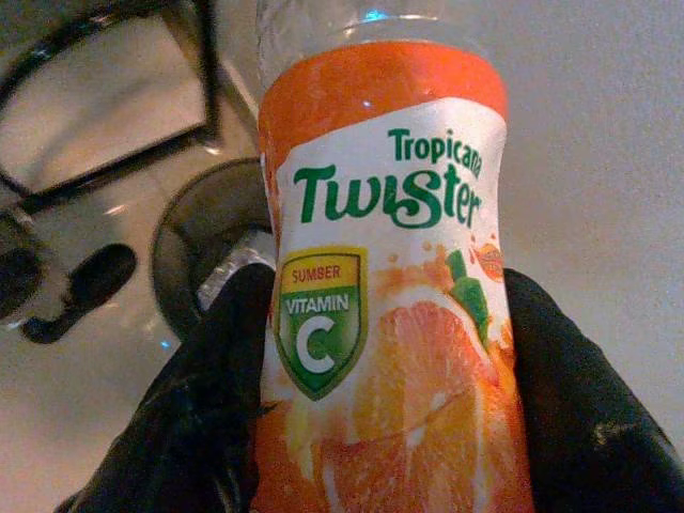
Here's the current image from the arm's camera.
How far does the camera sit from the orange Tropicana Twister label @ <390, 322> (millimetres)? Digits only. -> 65
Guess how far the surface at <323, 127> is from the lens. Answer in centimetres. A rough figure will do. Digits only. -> 7
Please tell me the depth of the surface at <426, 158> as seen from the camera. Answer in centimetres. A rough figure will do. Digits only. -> 7
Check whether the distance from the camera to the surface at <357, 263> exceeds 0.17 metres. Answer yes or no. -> No.
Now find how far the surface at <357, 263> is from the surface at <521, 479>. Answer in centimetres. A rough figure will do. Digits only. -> 4
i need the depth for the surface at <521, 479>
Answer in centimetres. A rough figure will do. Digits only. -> 6
